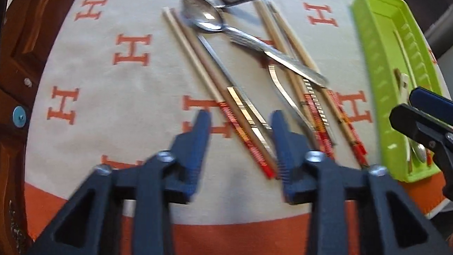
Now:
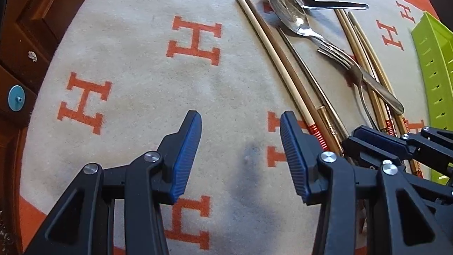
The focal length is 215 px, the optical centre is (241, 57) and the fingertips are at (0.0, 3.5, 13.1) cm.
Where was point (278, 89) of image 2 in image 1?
[192, 77]
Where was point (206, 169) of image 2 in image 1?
[140, 140]
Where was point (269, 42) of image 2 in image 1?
[186, 42]
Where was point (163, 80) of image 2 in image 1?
[110, 82]
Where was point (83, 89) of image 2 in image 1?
[62, 96]
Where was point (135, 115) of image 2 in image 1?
[94, 107]
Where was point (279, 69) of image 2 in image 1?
[193, 61]
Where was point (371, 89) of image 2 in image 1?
[285, 68]
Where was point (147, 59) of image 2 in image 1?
[100, 68]
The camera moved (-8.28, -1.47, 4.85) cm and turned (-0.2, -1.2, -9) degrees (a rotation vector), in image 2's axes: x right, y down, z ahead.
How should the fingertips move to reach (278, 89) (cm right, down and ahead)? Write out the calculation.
In image 1: (192, 77)
Lens distortion: small
Corrected for the turn = (192, 77) rotated by (0.2, 1.2, 9) degrees = (194, 69)
Disparity in x = 194 - 278 = -84 px
Pixels from centre = 194 - 241 = -47 px
Depth = (focal length · move right - pixels from centre · move ahead) / disparity = (215 · (-8.28) - (-47) · 4.85) / (-84) = (-1780.2 - (-227.95)) / (-84) = -1552.25 / (-84) = 18.5 cm
Right of the camera = (x - centre x) · depth / focal length = (278 - 241) · 18.5 / 215 = 3.2 cm
Down from the camera = (y - centre y) · depth / focal length = (89 - 57) · 18.5 / 215 = 2.8 cm
Offset = (right, down, depth) - fingertips = (3.2, 2.8, 18.5) - (0.0, 3.5, 13.1) = (3.2, -0.7, 5.4) cm
Between the fingers? no
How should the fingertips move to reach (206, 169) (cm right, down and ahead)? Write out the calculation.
In image 1: (140, 140)
Lens distortion: too large to triangulate
Estimated depth ≈ 13.7 cm
Right of the camera ≈ -2.5 cm
Down from the camera ≈ 8.0 cm
Offset = (right, down, depth) - fingertips = (-2.5, 8.0, 13.7) - (0.0, 3.5, 13.1) = (-2.5, 4.5, 0.6) cm
Between the fingers? no
